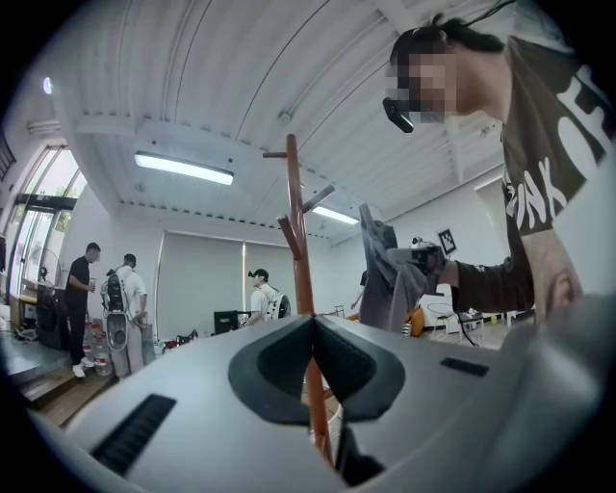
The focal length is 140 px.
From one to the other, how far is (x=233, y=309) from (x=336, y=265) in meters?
3.221

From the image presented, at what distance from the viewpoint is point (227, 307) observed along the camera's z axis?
269.8 cm

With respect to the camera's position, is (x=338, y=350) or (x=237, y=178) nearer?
(x=338, y=350)

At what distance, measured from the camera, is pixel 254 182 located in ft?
6.824

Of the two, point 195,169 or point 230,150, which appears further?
point 230,150

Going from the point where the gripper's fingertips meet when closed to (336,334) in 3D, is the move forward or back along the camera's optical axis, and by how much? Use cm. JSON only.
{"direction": "back", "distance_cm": 2.8}

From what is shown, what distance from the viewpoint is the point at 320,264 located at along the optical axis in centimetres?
443.0

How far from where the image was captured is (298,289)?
10.69 inches

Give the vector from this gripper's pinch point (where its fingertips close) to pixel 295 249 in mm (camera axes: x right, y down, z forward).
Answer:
(-33, -45, 161)

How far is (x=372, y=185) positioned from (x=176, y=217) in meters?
3.913

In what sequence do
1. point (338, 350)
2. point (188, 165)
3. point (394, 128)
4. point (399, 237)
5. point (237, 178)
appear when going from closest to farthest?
point (338, 350) → point (188, 165) → point (394, 128) → point (237, 178) → point (399, 237)

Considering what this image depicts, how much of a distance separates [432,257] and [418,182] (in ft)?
10.269

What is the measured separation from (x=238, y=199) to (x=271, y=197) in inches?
24.31

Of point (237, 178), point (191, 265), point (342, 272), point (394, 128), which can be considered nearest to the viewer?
point (394, 128)

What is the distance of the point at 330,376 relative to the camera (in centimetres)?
7.8

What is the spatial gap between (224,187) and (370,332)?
2605 mm

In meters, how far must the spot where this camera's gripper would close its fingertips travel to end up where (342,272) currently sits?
4.523

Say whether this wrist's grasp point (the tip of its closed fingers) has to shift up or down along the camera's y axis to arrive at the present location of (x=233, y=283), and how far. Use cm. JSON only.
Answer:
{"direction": "down", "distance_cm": 79.0}

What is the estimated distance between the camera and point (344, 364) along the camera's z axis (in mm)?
71

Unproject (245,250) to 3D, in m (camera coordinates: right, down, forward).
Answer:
(-1.501, 0.131, 3.274)

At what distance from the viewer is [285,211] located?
9.833 ft

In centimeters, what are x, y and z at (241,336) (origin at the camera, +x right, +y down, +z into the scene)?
(-3.8, 5.1, 6.9)

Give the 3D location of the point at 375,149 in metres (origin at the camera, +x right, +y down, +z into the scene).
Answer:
(0.928, -1.337, 1.710)

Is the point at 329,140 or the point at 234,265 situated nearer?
the point at 329,140

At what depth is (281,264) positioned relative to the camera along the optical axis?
3.719 meters

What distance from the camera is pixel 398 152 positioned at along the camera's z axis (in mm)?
1736

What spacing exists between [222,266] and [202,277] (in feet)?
1.622
